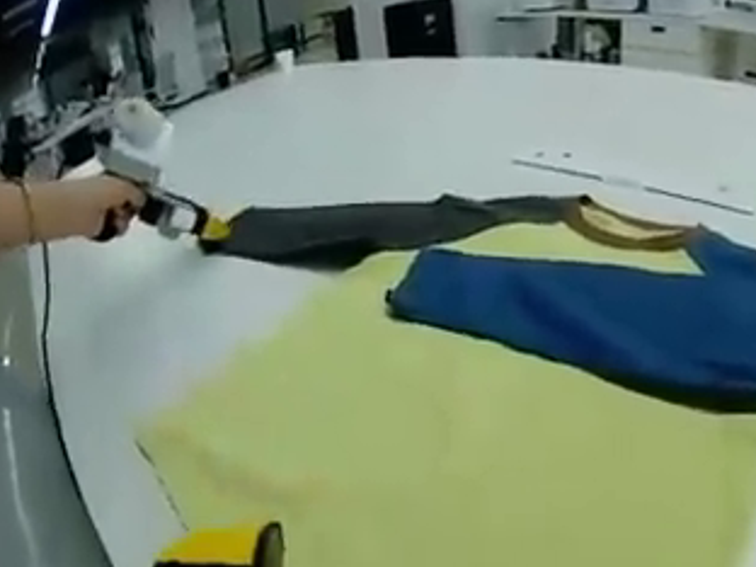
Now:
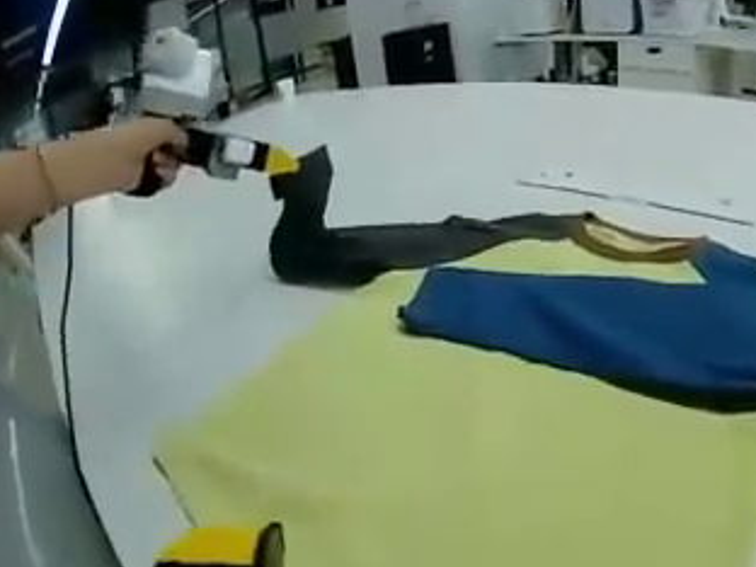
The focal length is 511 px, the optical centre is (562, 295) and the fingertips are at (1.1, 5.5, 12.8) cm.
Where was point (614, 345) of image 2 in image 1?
[606, 337]
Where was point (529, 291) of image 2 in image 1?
[521, 278]
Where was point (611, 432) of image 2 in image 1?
[600, 427]
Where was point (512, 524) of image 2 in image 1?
[500, 521]
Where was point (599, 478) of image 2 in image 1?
[588, 475]
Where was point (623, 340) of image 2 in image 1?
[616, 332]
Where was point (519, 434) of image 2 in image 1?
[508, 428]
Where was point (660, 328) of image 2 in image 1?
[653, 320]
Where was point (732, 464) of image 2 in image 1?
[722, 464]
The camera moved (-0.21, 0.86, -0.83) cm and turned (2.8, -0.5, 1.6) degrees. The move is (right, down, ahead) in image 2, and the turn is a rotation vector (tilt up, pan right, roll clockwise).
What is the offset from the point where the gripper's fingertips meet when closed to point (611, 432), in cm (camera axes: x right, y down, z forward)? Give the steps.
In image 1: (600, 427)
Lens distortion: small
Without the rotation = (600, 427) rotated by (-2.8, 0.5, -1.6) degrees = (609, 453)
Disparity in y = 453 - 432 = 21 px
Pixels from centre = 453 - 295 = 158 px
Depth = (focal length * move down - pixels from centre * move ahead) / disparity = (511 * 0.86 - 158 * (-0.83)) / 21 = (439.46 - (-131.14)) / 21 = 570.6 / 21 = 27.2 cm
Right of the camera: about 2.7 cm
Down from the camera: about 7.5 cm
From the fingertips = (right, down, depth) - fingertips = (2.7, 7.5, 27.2) - (1.1, 5.5, 12.8) = (1.6, 2.0, 14.4) cm
Between the fingers? no
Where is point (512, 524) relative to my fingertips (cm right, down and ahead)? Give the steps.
In image 1: (500, 521)
Lens distortion: large, but it has little effect on this depth
Without the rotation = (500, 521) rotated by (-2.8, 0.5, -1.6) degrees = (510, 553)
Disparity in y = 553 - 524 = 29 px
Pixels from centre = 553 - 295 = 258 px
Depth = (focal length * move down - pixels from centre * move ahead) / disparity = (511 * 0.86 - 258 * (-0.83)) / 29 = (439.46 - (-214.14)) / 29 = 653.6 / 29 = 22.5 cm
Right of the camera: about -2.4 cm
Down from the camera: about 10.9 cm
From the fingertips = (right, down, depth) - fingertips = (-2.4, 10.9, 22.5) - (1.1, 5.5, 12.8) = (-3.5, 5.4, 9.7) cm
Between the fingers? no
